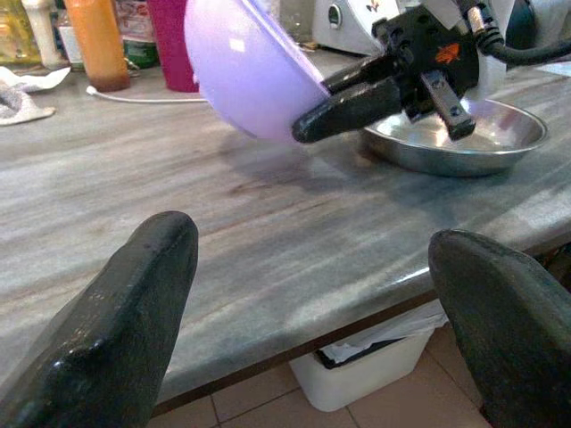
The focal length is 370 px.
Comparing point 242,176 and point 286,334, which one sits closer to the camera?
point 286,334

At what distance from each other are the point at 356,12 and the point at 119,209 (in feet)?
1.649

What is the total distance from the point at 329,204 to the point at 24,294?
0.568 feet

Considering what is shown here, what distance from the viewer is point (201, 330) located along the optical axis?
15.5 cm

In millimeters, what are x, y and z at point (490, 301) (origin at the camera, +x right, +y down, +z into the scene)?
(41, 18, 74)

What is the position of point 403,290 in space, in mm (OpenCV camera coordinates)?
(58, 39, 185)

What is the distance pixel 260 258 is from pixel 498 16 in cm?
17.9

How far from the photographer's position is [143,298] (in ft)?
0.211

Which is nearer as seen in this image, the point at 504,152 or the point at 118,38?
the point at 504,152

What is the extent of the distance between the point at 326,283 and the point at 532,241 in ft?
0.453

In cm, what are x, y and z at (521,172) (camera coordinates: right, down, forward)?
(18.2, -3.2, 28.1)

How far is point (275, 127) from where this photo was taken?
23.0 cm

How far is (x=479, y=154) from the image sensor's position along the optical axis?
24.2cm

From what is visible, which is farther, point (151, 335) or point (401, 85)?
point (401, 85)

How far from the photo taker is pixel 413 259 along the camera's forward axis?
0.195 m

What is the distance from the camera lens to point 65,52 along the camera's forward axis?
20.93 inches

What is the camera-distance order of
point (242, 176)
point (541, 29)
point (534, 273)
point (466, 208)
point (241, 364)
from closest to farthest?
point (534, 273) → point (241, 364) → point (541, 29) → point (466, 208) → point (242, 176)

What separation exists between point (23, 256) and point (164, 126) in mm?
205

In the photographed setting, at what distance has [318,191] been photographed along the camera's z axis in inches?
9.96

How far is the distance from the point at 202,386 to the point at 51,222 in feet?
0.480

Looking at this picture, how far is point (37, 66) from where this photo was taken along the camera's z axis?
0.554 metres

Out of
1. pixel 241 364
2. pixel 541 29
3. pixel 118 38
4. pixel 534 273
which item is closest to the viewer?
pixel 534 273

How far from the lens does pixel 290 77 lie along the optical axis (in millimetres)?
199
